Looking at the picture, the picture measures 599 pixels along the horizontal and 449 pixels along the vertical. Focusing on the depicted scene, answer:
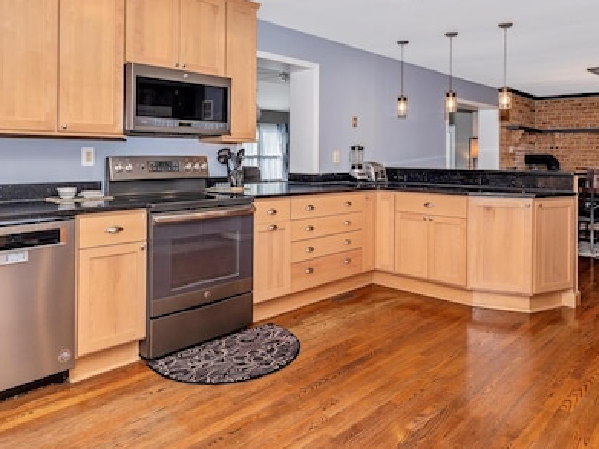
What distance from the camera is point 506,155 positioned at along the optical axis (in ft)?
26.0

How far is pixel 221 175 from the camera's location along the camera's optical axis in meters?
3.87

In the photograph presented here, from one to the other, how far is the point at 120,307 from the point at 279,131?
7312mm

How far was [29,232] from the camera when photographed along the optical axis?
7.71 ft

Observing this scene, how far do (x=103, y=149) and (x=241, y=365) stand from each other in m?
1.62

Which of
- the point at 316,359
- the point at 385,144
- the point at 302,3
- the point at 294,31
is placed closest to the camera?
the point at 316,359

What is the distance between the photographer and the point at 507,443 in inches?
83.3

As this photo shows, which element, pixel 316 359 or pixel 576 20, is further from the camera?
pixel 576 20

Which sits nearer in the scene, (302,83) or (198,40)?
(198,40)

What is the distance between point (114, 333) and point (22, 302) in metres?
0.52

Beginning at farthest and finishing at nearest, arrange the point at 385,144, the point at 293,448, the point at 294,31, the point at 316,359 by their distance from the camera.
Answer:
the point at 385,144 > the point at 294,31 > the point at 316,359 > the point at 293,448

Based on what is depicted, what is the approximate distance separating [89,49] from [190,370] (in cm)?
190

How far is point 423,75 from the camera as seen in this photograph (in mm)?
5951

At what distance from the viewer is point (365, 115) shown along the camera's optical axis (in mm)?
5135

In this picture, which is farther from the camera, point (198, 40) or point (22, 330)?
point (198, 40)

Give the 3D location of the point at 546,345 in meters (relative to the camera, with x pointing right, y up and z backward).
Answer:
(1.56, -0.75, -3.15)

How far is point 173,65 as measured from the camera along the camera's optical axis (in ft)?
10.3

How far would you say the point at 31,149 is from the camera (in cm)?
288

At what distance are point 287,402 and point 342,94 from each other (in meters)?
3.27

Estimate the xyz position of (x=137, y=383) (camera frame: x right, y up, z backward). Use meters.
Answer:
(-0.84, -0.81, -2.66)

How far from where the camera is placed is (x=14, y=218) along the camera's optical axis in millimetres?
2318

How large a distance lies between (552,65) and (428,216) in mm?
3322

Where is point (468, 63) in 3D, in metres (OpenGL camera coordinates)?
(2.05, 1.96, -5.70)
